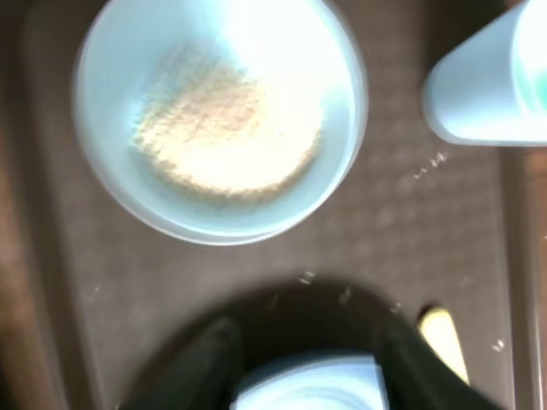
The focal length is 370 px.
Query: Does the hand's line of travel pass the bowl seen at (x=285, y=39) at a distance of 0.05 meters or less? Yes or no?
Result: No.
